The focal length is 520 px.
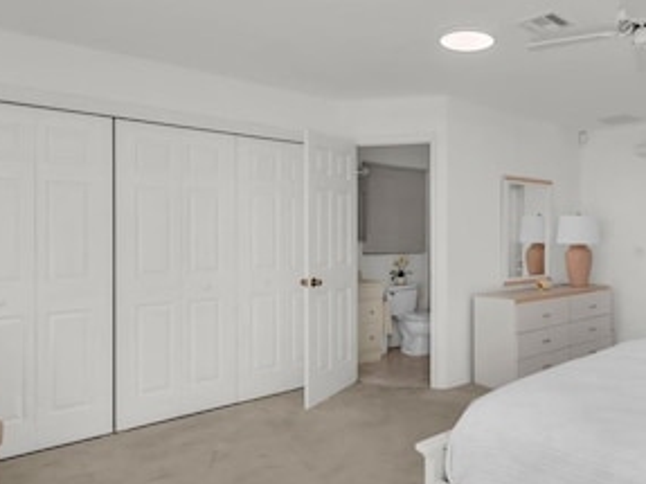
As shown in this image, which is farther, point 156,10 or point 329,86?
point 329,86

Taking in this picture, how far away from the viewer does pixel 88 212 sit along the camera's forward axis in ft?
12.8

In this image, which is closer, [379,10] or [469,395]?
[379,10]

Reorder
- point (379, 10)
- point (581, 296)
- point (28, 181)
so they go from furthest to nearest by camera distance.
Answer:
point (581, 296) > point (28, 181) > point (379, 10)

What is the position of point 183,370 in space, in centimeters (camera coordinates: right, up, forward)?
(-89, -91, 421)

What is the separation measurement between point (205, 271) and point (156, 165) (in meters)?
0.82

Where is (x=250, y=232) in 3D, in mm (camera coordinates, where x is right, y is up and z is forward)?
(-475, 80, 4420)

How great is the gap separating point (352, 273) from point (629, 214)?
9.70 ft

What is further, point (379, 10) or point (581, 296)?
point (581, 296)

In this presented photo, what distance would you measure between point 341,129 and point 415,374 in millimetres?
2329

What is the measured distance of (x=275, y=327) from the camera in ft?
15.0

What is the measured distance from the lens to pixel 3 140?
3.67 metres

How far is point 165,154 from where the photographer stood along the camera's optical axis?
13.5 feet

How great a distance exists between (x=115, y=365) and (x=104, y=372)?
7 cm

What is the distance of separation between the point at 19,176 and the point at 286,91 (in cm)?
184

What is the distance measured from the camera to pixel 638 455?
4.15 feet

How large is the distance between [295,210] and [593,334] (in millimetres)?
3062

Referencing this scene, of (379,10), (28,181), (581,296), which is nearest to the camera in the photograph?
(379,10)

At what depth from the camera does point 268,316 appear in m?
4.53

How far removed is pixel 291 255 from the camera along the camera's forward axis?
458 cm

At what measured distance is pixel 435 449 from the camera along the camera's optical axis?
71.7 inches

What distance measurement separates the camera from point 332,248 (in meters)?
4.54

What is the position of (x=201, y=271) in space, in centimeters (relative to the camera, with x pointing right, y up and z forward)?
(-79, -20, 426)
